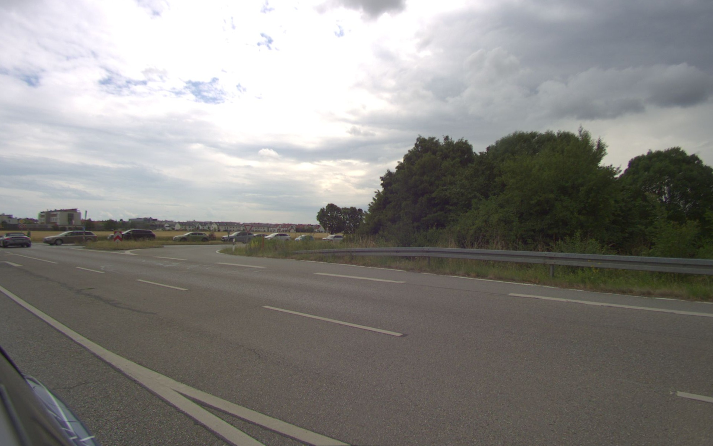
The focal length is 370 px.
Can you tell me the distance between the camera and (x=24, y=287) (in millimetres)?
9908

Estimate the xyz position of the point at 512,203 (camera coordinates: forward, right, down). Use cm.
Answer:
(1731, 755, -83)

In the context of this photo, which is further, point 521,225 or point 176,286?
point 521,225

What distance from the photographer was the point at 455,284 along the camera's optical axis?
9540mm

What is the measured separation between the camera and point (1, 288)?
380 inches

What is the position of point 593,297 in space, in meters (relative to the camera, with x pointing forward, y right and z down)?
(7.55, 4.95, 1.51)

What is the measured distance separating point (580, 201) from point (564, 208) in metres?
0.68

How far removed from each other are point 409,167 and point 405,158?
2569mm

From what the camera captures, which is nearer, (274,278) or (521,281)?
(521,281)

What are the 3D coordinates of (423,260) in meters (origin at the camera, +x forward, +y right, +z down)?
(12.85, 2.51, 1.30)

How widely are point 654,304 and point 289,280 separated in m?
8.09

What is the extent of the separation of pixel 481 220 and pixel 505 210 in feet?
3.52

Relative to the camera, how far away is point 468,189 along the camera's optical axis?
67.6ft

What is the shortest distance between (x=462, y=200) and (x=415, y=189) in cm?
780

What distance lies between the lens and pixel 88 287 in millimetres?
9668

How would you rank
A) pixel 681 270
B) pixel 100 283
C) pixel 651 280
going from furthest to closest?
pixel 100 283 > pixel 651 280 > pixel 681 270

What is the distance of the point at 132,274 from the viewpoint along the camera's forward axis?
40.0ft

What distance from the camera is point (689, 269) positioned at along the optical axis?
7.73m

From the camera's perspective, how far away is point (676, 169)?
2712cm

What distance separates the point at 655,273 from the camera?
9917 mm

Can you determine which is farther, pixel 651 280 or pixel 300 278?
pixel 300 278

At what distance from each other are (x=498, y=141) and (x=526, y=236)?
672 inches

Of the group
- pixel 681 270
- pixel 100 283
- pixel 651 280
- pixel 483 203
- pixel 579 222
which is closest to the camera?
pixel 681 270
